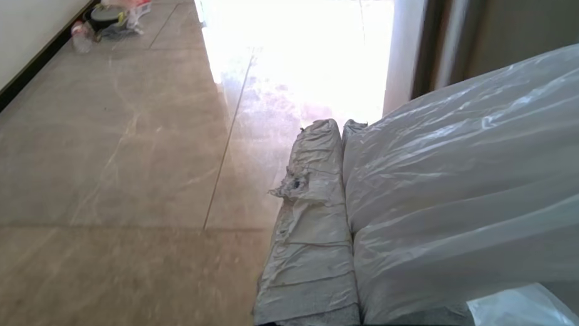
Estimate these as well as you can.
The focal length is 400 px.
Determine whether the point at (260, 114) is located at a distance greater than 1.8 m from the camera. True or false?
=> false
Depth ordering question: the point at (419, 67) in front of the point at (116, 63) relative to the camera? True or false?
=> true
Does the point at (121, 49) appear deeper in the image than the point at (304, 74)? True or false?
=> true
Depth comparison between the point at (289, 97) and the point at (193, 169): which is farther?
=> the point at (289, 97)
